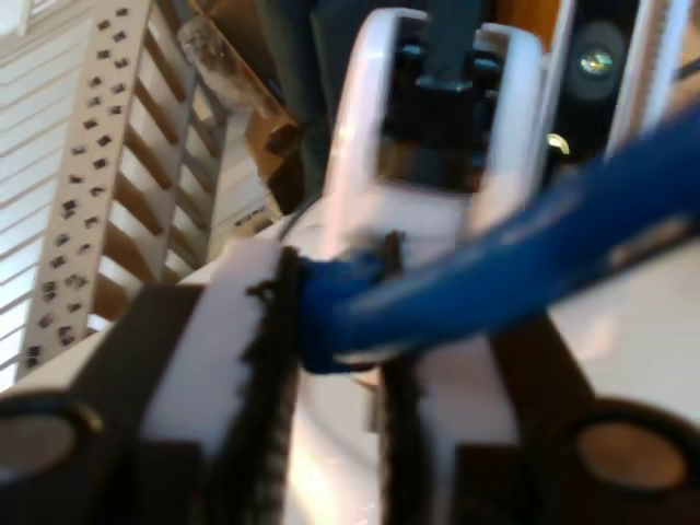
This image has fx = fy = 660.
more remote of the surface at (108, 97) and the surface at (439, 362) = surface at (108, 97)
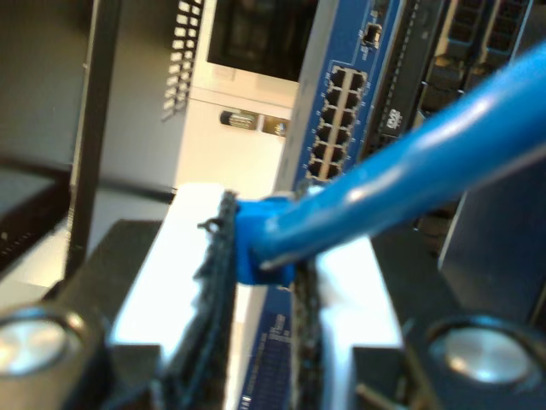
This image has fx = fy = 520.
more remote of the surface at (253, 51) and the surface at (145, 343) = surface at (253, 51)
